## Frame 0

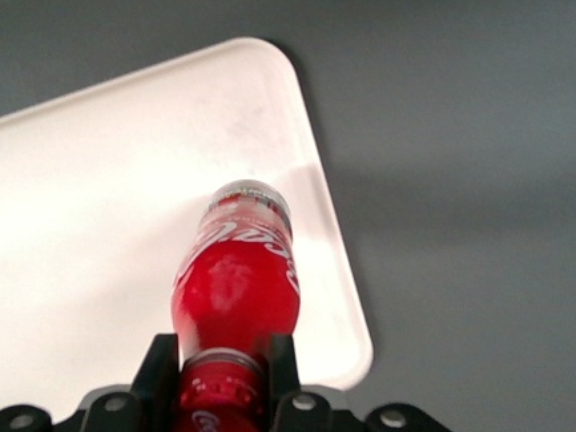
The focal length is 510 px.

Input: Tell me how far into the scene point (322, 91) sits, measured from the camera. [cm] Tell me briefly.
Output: About 34.3cm from the camera.
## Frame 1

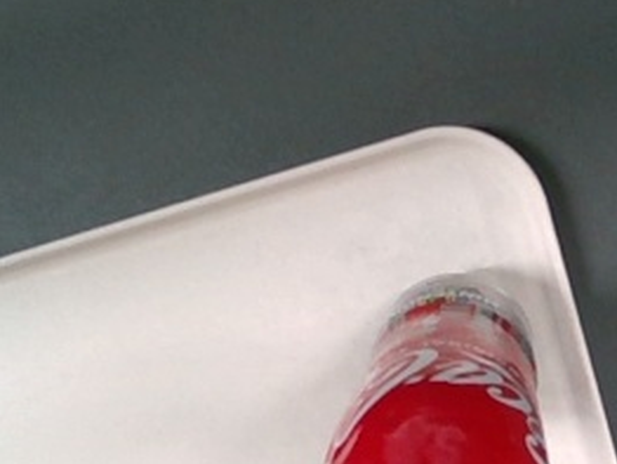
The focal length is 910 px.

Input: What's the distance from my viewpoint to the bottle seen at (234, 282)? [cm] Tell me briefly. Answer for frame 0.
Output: About 16.9cm from the camera.
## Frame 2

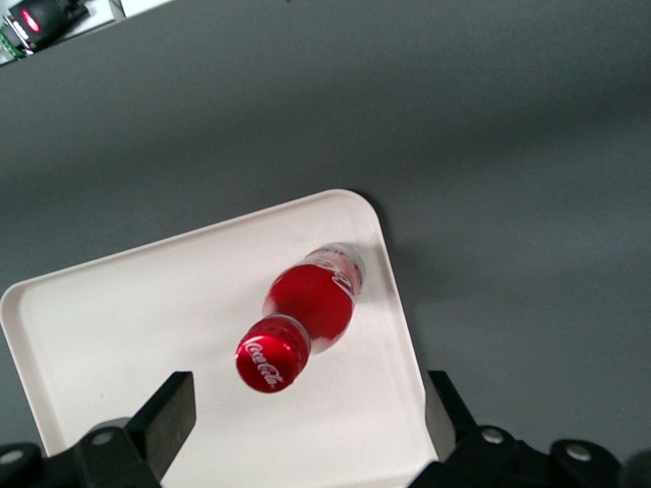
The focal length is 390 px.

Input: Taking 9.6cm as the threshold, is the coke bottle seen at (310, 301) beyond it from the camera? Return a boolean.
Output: true
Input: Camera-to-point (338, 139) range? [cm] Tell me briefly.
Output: Somewhere near 32.2cm.
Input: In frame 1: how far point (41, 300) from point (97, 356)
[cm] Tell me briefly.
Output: They're about 3.0cm apart.
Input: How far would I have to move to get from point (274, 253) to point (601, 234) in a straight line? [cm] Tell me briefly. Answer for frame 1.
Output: I get 11.6cm.
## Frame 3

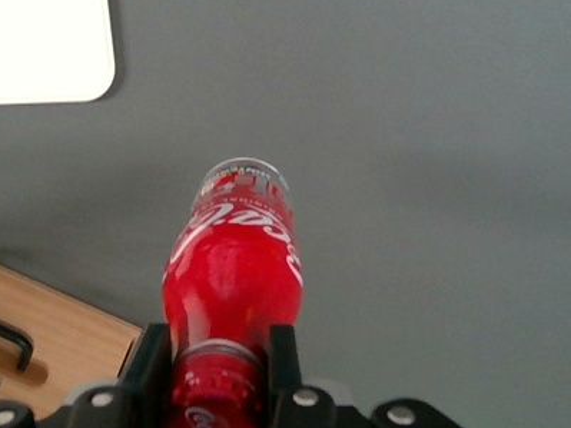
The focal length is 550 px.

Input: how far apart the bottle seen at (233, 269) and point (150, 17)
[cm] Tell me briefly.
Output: Estimated: 40.2cm.
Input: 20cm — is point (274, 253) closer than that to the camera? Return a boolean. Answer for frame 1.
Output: false
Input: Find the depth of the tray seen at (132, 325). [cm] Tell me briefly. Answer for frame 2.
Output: Somewhere near 36.0cm.
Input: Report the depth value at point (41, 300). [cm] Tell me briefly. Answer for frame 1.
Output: 35.5cm, roughly.
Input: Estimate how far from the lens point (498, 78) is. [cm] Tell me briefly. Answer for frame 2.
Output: 30.2cm from the camera.
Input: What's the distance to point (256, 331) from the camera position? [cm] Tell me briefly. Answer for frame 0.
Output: Close to 15.7cm.
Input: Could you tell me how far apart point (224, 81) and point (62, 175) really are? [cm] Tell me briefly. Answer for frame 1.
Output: roughly 7.0cm
